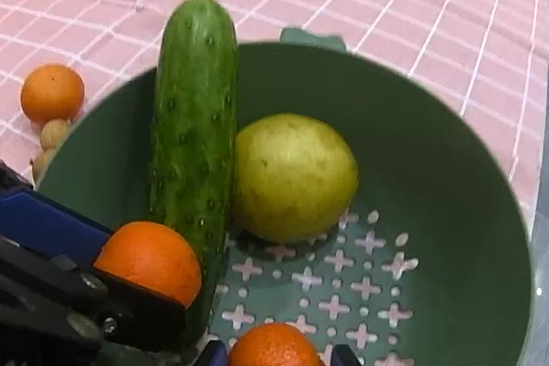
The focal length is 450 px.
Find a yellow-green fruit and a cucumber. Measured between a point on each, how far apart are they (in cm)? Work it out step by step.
Yellow-green fruit: at (294, 168), depth ~ 18.8 cm
Cucumber: at (196, 77), depth ~ 15.8 cm
Difference in the image plane ~ 4.9 cm
Depth difference = 18.8 - 15.8 = 3.0 cm
Total distance = sqrt(difference in the image plane**2 + depth difference**2) = sqrt(4.9**2 + 3.0**2) = 5.7 cm
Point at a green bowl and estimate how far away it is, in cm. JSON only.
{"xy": [420, 278], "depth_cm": 22.0}
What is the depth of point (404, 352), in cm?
20.9
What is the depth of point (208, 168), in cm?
16.8
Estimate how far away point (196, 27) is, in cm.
15.6
